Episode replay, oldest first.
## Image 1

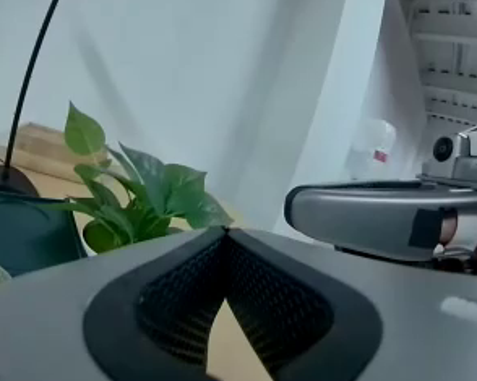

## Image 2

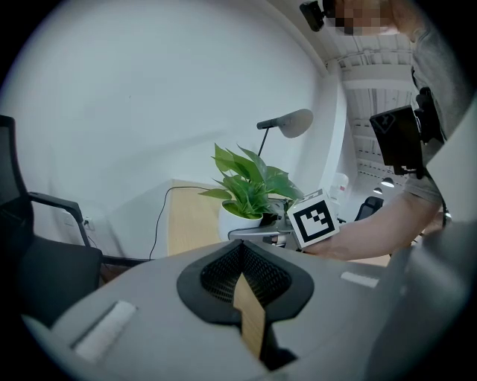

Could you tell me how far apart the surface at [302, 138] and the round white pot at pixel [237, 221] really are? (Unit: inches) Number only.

50.3

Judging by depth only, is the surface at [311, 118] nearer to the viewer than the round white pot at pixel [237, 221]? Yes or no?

No.

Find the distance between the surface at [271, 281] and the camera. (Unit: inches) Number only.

2.6

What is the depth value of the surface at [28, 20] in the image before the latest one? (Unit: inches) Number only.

14.5

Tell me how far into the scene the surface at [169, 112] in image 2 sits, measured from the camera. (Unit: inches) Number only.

18.4

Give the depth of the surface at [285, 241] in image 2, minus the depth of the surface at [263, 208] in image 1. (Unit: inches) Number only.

-36.6

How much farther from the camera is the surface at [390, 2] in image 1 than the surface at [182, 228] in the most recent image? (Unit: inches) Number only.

54.9

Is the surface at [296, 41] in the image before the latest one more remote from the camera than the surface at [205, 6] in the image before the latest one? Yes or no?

Yes.

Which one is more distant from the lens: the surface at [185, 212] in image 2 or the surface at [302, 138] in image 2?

surface at [302, 138] in image 2

